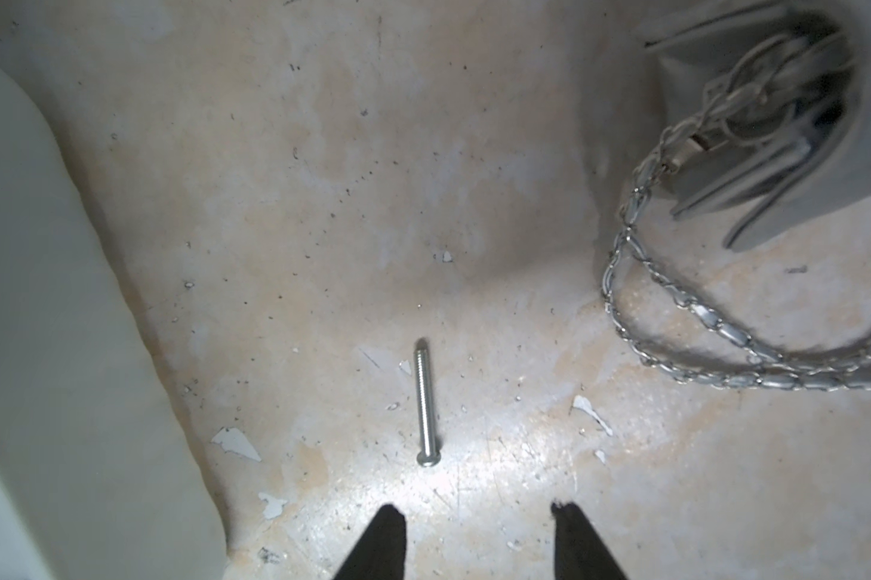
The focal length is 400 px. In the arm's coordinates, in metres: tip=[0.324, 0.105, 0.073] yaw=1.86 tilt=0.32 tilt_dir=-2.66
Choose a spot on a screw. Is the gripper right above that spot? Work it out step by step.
Screw: at (431, 454)
Going straight down, the gripper lands at: (468, 414)
Error right in the picture ~ -0.015 m
Error up in the picture ~ -0.014 m
Picture right, in the arm's axes = (cos(yaw), sin(yaw)) = (cos(1.86), sin(1.86)) = (-0.285, 0.958)
Picture up, in the arm's axes = (-sin(yaw), cos(yaw)) = (-0.958, -0.285)
Move = error right * picture right + error up * picture up = -0.015 * (-0.285, 0.958) + (-0.014) * (-0.958, -0.285) = (0.018, -0.010) m
Target = tip + move = (0.324, 0.105) + (0.018, -0.010) = (0.342, 0.095) m
Length of the move = sqrt(0.018**2 + (-0.010)**2) = 0.021 m
Lined up (within 0.02 m)? 0.021 >= 0.02, so no
